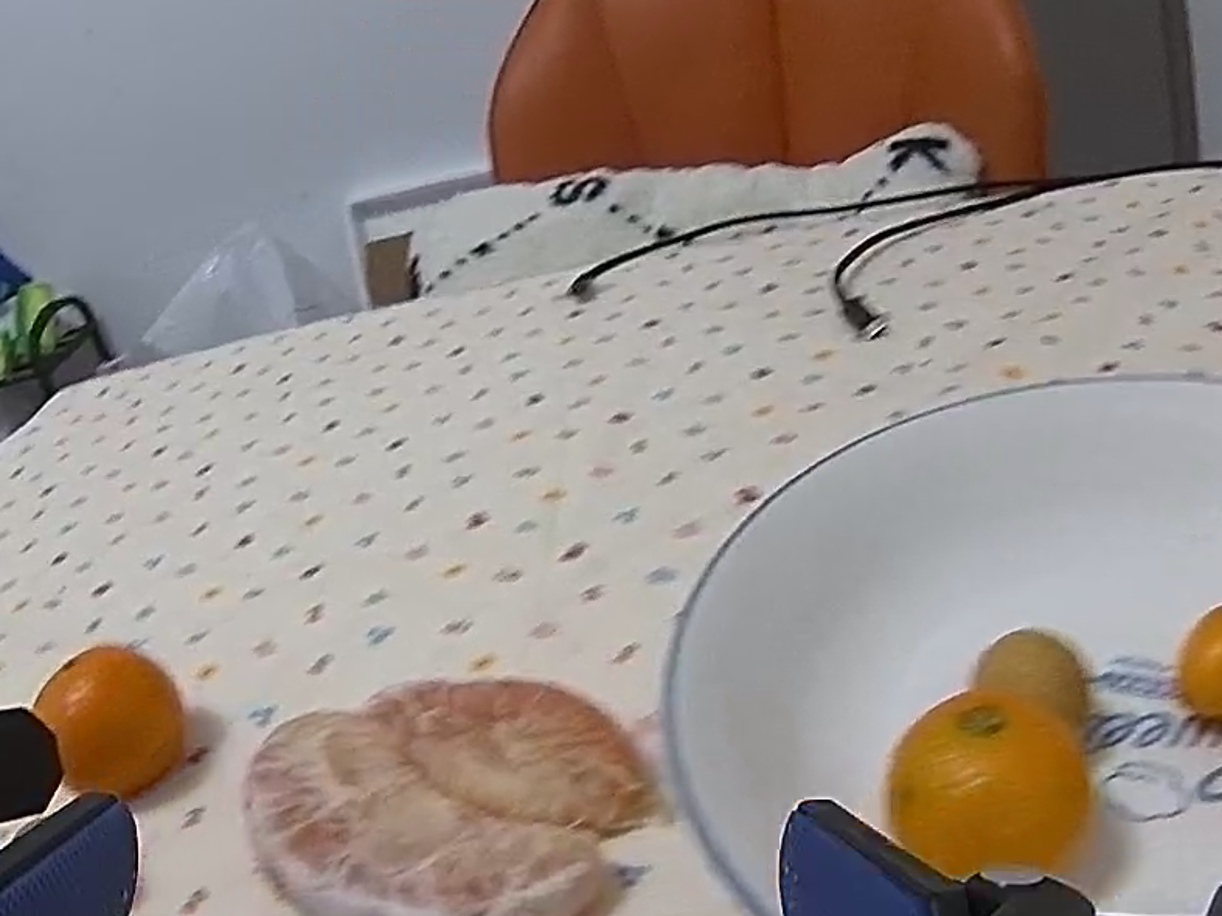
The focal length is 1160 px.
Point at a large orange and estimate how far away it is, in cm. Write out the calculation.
Position in the image: (112, 710)
Opposite edges: (83, 651), (143, 789)
Size in the image = √((143 − 83)² + (789 − 651)²) = 150 px
True size ≈ 4.0 cm
Depth = focal length × true size ÷ size in the image = 1160 × 4.0 ÷ 150 = 30.9 cm
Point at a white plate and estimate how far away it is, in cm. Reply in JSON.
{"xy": [1097, 513], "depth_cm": 25.9}
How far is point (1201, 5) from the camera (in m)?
1.338
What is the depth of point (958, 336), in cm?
39.9
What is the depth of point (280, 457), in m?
0.469
